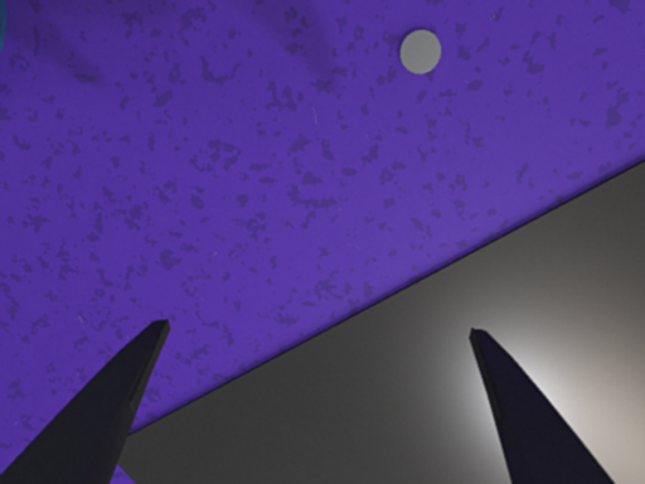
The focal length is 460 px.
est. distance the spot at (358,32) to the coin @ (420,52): 3.0cm
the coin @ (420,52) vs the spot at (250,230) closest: The coin @ (420,52)
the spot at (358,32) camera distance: 21.4cm
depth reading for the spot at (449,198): 23.8cm
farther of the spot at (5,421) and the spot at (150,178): The spot at (5,421)
